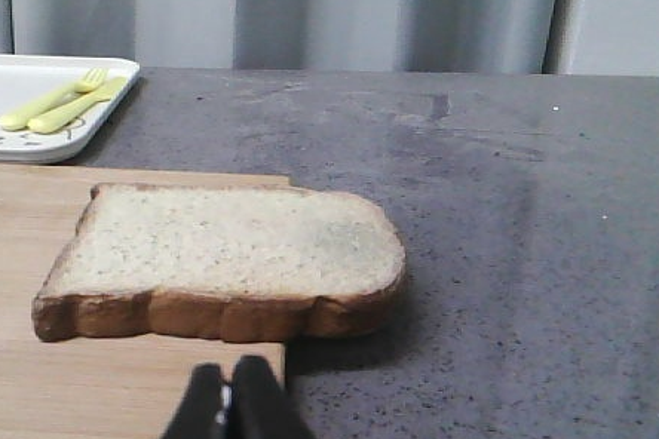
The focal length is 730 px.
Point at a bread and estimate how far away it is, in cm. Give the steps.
Position in the image: (233, 263)
Opposite edges: (55, 262), (404, 264)
Apparent size = √((404 − 55)² + (264 − 262)²) = 349 px
Physical size ≈ 13.6 cm
Depth = focal length × physical size / apparent size = 730 × 13.6 / 349 = 28.4 cm
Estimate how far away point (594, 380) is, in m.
0.271
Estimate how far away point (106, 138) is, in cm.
52.7
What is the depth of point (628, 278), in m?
0.341
